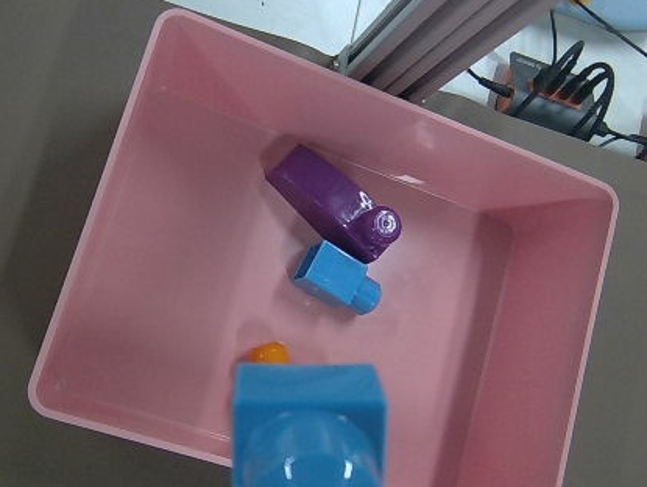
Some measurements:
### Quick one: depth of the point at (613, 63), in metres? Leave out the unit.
0.796

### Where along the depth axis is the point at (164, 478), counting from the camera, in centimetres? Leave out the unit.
47.3

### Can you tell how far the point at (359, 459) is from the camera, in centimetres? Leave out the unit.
13.1

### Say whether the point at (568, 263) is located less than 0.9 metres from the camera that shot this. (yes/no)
Yes

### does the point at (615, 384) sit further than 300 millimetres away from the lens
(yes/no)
Yes

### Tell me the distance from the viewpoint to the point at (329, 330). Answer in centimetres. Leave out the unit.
52.8

